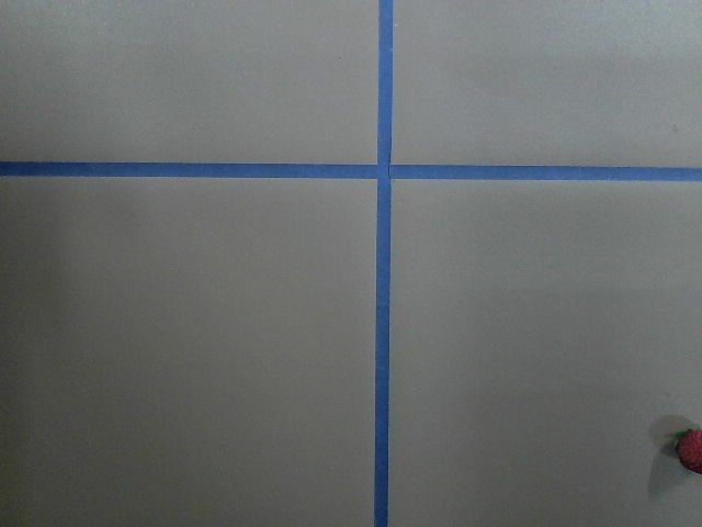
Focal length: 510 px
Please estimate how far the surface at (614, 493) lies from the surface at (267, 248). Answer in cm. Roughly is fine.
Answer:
31
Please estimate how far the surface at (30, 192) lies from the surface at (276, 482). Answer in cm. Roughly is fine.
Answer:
27
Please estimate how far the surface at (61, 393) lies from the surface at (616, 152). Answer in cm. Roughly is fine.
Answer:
43
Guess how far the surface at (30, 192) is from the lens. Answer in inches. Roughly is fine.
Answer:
14
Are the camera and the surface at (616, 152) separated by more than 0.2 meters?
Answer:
yep
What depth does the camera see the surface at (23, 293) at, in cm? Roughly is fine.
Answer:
36
